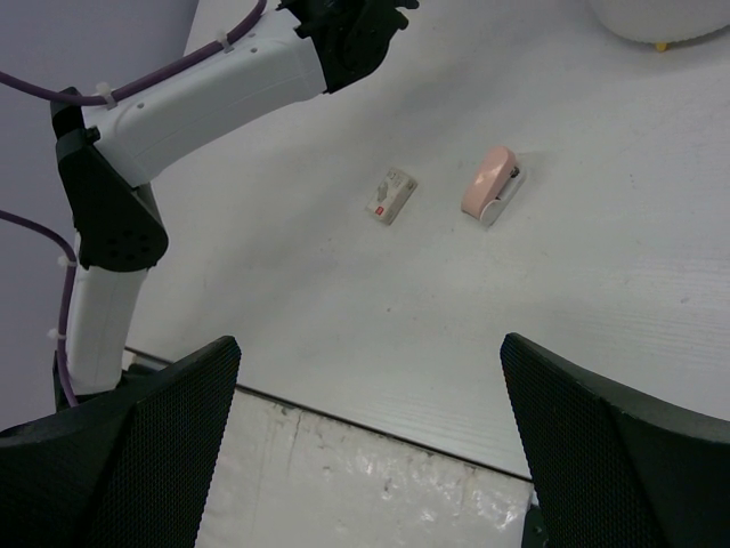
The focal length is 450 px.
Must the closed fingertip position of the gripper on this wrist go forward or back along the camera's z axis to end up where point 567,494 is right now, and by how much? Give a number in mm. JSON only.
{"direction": "back", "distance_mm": 50}

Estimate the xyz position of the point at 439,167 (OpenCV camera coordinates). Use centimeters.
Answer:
(6.7, -11.6, 45.8)

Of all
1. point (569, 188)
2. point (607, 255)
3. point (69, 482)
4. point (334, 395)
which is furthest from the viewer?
point (334, 395)

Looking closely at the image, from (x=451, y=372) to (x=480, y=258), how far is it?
10.6cm

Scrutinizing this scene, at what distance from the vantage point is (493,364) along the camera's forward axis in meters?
0.379

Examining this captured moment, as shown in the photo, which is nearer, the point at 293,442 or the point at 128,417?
the point at 128,417

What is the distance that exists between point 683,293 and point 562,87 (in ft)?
0.689

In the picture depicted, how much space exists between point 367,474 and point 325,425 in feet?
0.223

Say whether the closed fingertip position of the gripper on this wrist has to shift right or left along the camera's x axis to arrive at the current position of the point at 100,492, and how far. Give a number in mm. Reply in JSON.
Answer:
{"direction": "left", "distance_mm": 44}

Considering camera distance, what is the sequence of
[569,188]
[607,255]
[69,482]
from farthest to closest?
[569,188]
[607,255]
[69,482]

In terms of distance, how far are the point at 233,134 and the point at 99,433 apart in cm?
69.2

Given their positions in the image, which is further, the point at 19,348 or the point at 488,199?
the point at 19,348

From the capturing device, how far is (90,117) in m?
0.327

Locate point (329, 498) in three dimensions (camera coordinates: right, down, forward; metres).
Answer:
(-0.044, 0.210, 0.432)

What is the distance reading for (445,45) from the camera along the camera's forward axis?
49.2 centimetres

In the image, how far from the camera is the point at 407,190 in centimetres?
46.4

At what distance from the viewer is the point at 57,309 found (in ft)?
2.526

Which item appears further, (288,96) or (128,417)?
(288,96)

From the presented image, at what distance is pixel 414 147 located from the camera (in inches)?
19.02

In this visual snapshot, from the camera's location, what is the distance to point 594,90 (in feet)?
1.260

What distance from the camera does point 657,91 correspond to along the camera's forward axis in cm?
35.5

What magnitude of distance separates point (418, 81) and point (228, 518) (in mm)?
536

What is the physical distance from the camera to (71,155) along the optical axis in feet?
1.029

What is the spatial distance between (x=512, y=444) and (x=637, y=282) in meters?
0.156

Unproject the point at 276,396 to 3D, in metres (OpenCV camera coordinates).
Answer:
(-0.112, 0.132, 0.513)

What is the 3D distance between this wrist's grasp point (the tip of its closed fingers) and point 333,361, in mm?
336

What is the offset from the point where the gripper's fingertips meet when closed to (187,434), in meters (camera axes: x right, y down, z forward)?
(-0.044, 0.019, -0.042)
